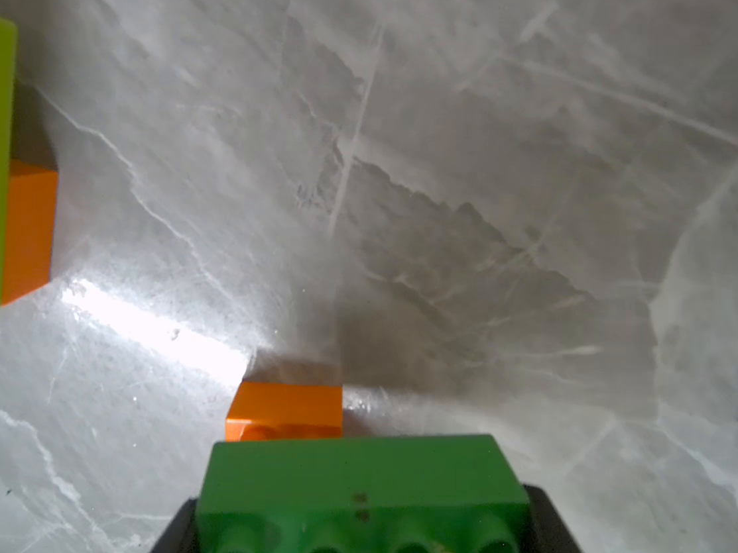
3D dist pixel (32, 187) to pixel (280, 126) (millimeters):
65
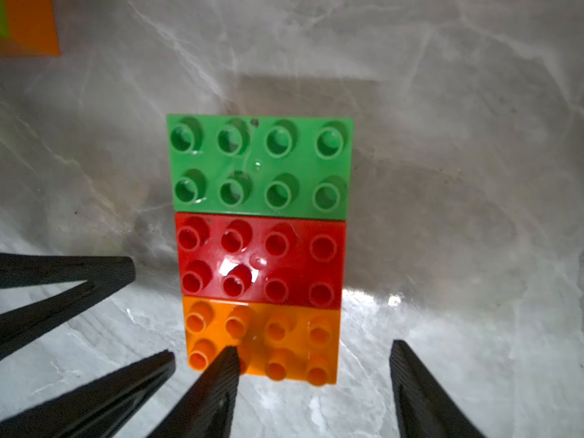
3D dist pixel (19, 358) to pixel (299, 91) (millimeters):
248
